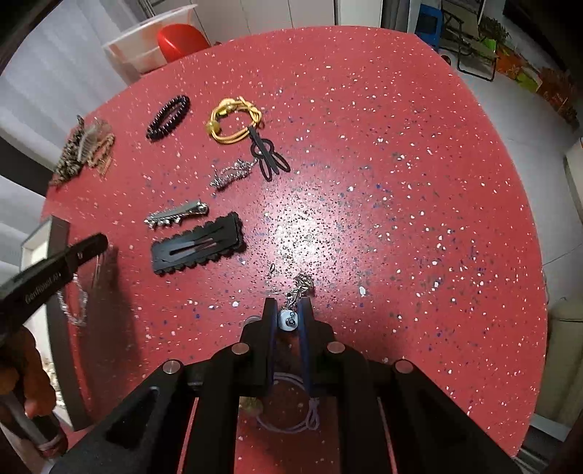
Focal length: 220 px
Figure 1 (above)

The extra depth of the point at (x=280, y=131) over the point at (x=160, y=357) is 1.1 inches.
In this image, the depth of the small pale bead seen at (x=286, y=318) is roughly 5.2 inches.
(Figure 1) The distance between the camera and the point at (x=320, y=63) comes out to 7.7 inches.
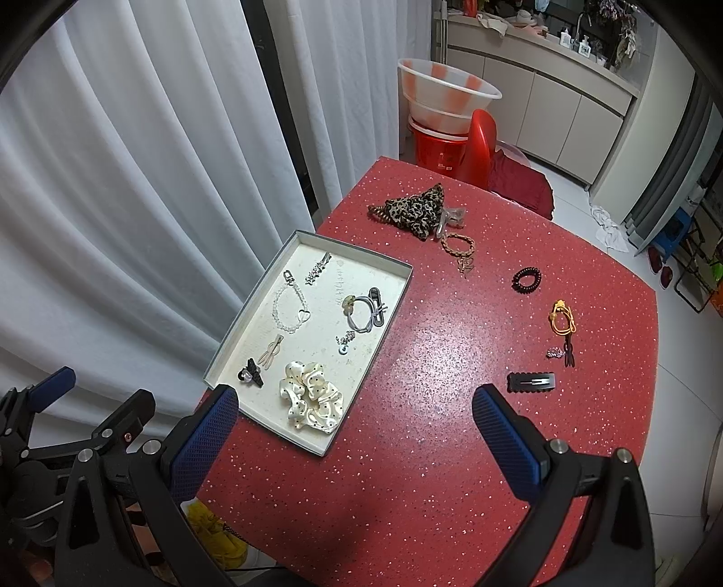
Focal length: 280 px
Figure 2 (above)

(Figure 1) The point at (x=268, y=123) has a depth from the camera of 7.1 inches.
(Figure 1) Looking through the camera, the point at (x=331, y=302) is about 5.5 inches away.
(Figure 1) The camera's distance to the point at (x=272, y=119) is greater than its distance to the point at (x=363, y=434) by 5.6 inches.
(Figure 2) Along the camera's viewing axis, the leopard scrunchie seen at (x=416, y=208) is 17.9 inches out.
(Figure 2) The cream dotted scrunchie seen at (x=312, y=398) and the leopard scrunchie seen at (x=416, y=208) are 13.7 inches apart.
